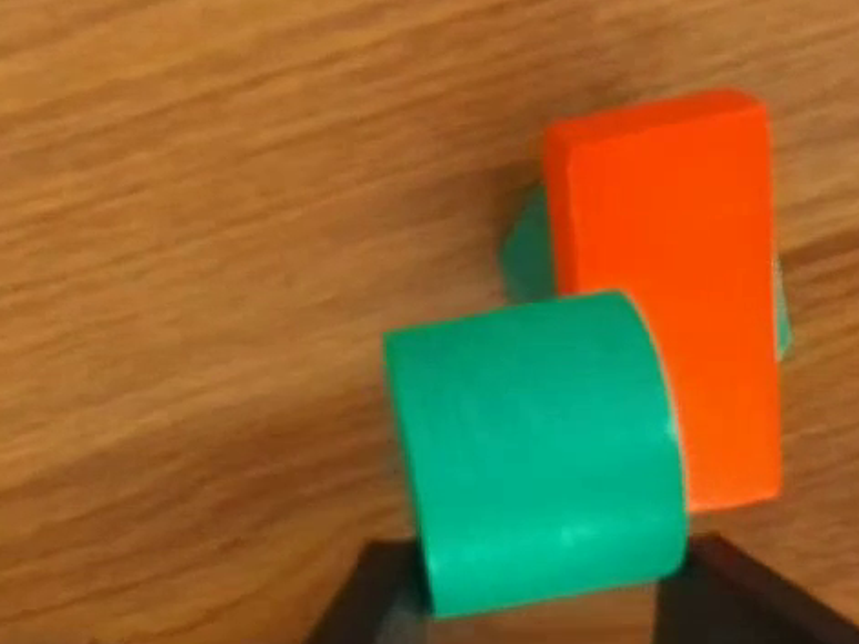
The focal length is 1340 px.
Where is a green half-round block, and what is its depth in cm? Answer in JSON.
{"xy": [535, 420], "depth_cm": 14.9}
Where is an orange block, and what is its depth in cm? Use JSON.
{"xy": [664, 165], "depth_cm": 17.8}
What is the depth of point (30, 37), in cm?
22.5
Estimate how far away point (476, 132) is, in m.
0.235
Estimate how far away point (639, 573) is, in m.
0.156
